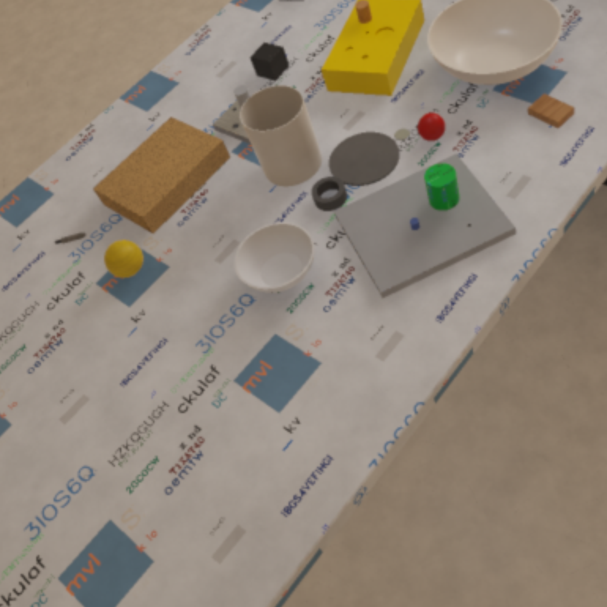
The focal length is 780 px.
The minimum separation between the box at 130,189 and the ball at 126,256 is 4 centimetres.
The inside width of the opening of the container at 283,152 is 9 centimetres.
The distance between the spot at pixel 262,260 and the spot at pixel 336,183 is 15 centimetres.
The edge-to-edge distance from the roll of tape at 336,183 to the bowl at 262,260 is 6 centimetres.
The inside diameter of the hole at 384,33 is 3 centimetres.
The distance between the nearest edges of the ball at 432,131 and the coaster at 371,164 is 3 centimetres.
